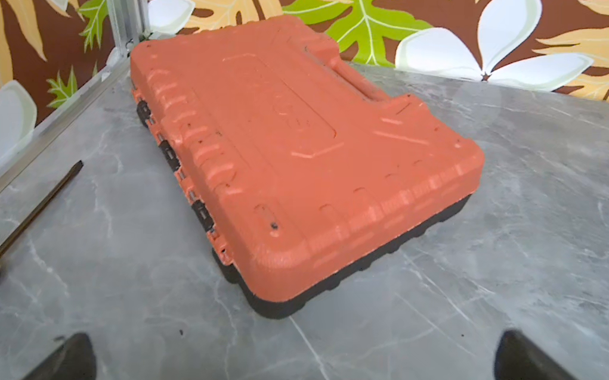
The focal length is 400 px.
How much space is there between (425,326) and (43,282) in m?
0.235

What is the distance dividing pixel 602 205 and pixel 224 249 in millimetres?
312

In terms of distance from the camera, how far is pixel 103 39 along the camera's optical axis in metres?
0.494

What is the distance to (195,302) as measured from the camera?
254 mm

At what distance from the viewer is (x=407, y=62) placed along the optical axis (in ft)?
1.694

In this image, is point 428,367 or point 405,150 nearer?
point 428,367

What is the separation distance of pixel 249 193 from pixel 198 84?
0.120m

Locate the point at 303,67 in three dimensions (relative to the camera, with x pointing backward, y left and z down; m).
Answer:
(-0.347, 0.001, -0.104)

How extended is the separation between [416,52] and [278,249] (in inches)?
15.07

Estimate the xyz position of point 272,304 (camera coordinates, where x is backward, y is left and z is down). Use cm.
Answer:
(-23.3, 1.8, 5.8)

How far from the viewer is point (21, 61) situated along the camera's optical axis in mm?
372

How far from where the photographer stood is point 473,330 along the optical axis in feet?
0.855

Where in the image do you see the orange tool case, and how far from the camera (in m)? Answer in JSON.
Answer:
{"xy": [299, 159], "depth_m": 0.264}

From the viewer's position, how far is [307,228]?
0.228 metres

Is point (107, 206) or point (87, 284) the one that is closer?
point (87, 284)

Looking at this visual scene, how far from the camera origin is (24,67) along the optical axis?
376 mm

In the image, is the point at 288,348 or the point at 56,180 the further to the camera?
the point at 56,180

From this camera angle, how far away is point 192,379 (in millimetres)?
226
